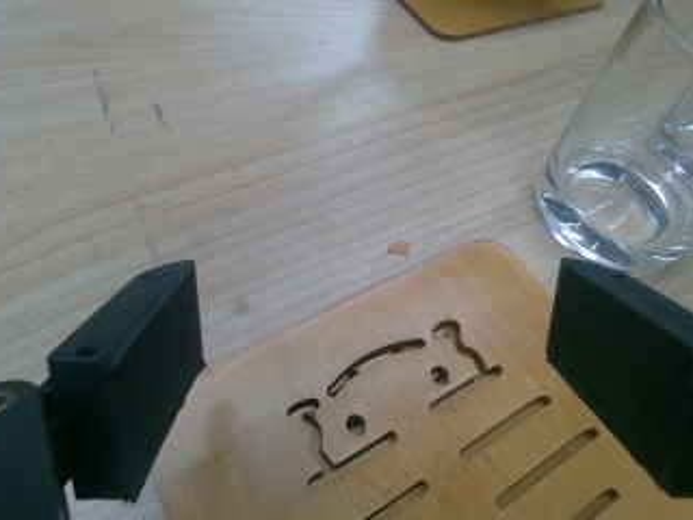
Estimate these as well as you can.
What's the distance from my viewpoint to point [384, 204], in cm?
19cm.
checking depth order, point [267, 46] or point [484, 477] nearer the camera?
Point [484, 477].
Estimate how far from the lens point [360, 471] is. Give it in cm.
13cm.
